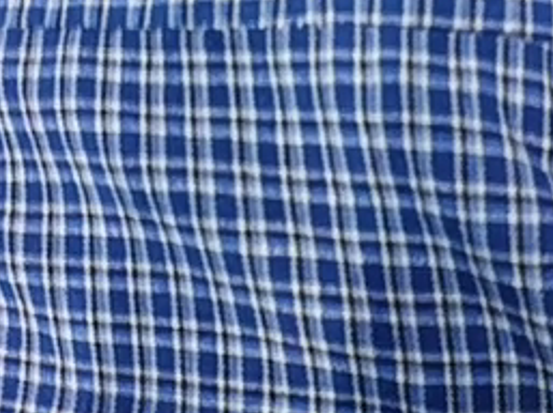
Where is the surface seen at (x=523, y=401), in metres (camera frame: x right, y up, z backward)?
(0.036, -0.030, -0.104)

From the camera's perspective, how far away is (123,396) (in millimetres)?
116

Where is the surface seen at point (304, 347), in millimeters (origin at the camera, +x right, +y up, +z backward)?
(4, -22, -114)

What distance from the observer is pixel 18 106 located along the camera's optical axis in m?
0.122

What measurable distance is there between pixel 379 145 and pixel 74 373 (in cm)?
6.2

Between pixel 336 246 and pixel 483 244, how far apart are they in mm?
22

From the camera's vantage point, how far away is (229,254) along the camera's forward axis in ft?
0.380

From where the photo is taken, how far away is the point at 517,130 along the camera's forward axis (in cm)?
10.3

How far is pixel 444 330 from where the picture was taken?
0.356 ft

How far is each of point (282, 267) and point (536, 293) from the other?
38 millimetres

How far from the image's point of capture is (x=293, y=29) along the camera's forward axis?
11.3 cm

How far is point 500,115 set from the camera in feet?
0.342

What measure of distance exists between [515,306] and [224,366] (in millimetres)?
45

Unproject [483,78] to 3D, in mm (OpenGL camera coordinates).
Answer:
(30, 18, -105)

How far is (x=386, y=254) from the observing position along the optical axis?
111mm

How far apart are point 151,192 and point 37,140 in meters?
0.023

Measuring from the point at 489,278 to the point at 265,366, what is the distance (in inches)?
1.44

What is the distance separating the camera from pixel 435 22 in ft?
0.353
